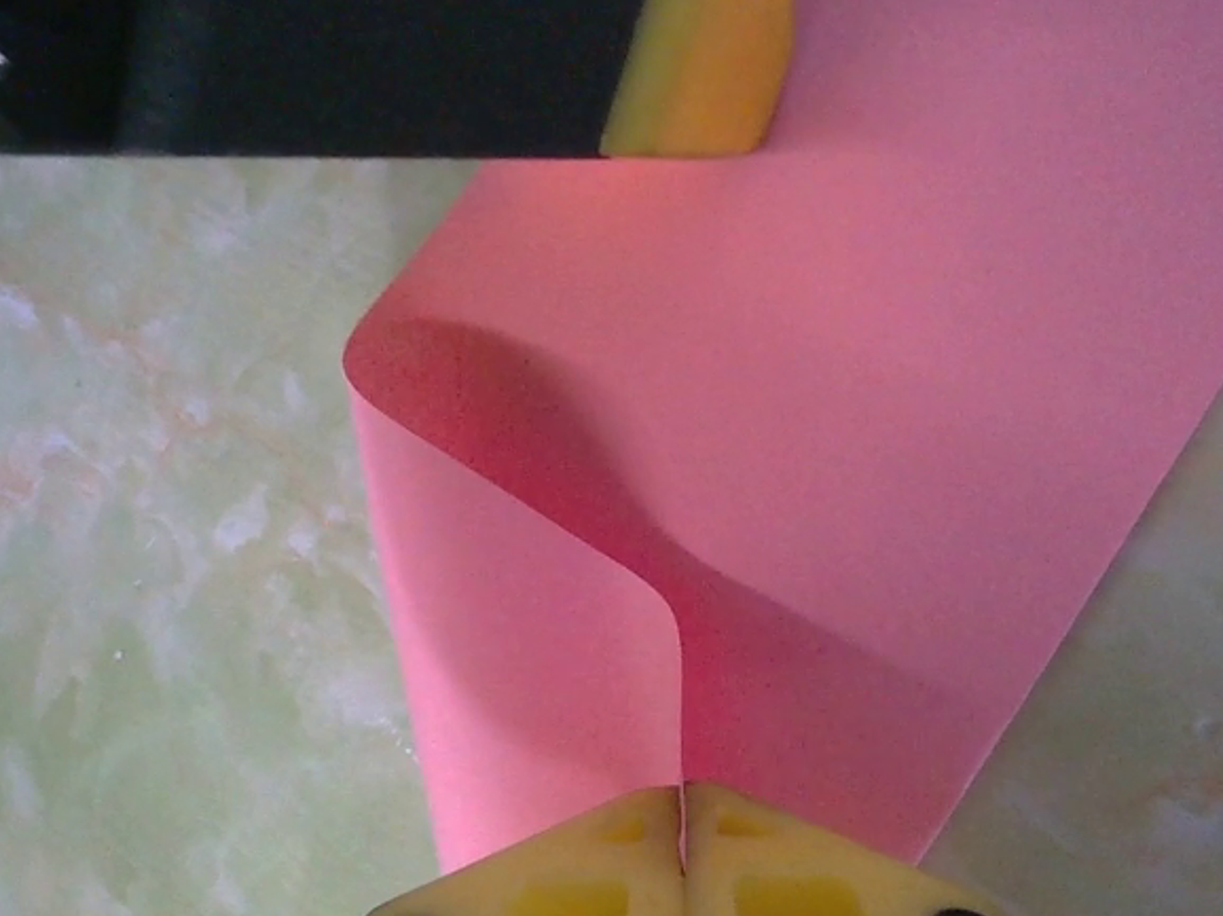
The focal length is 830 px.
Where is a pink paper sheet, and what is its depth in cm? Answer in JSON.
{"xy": [864, 381], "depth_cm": 9.5}
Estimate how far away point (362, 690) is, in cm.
12.7
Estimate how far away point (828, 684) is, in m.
0.095
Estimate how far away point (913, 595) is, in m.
0.092
